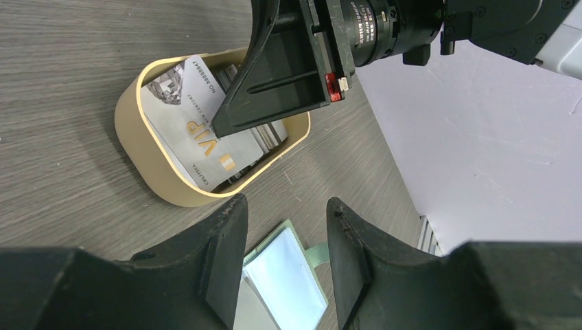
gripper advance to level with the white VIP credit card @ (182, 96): 88 mm
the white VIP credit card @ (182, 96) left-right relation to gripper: Left
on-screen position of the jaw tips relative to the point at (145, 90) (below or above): Below
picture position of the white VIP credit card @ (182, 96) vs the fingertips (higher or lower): Higher
